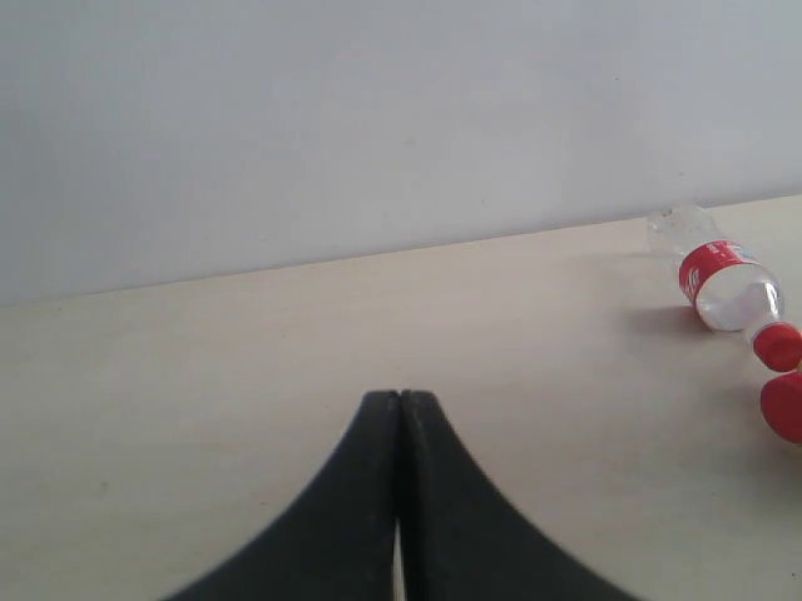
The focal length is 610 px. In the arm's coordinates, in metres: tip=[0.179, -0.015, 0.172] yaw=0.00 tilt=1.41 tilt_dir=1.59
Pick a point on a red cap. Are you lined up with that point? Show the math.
Red cap: at (778, 343)
Where the gripper would land if lowered vertically: below the image
Gap right in the image ≈ 0.228 m
Gap up in the image ≈ 0.237 m
Image right, in the arm's axes = (cos(yaw), sin(yaw)) = (cos(0.00), sin(0.00)) = (1.000, 0.000)
Image up, in the arm's axes = (-sin(yaw), cos(yaw)) = (0.000, 1.000)
Move = gap right * image right + gap up * image up = 0.228 * (1.000, 0.000) + 0.237 * (0.000, 1.000) = (0.228, 0.237) m
New position = tip + move = (0.179, -0.015) + (0.228, 0.237) = (0.407, 0.222) m
Distance to move = sqrt(0.228^2 + 0.237^2) = 0.329 m
Lined up (within 0.02 m)? 0.329 >= 0.02, so no
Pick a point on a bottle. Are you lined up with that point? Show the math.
Bottle: at (733, 293)
Where the gripper would land if lowered vertically: below the image
Gap right in the image ≈ 0.239 m
Gap up in the image ≈ 0.319 m
Image right, in the arm's axes = (cos(yaw), sin(yaw)) = (cos(0.00), sin(0.00)) = (1.000, 0.000)
Image up, in the arm's axes = (-sin(yaw), cos(yaw)) = (0.000, 1.000)
Move = gap right * image right + gap up * image up = 0.239 * (1.000, 0.000) + 0.319 * (0.000, 1.000) = (0.239, 0.319) m
New position = tip + move = (0.179, -0.015) + (0.239, 0.319) = (0.418, 0.304) m
Distance to move = sqrt(0.239^2 + 0.319^2) = 0.399 m
Lined up (within 0.02 m)? 0.399 >= 0.02, so no
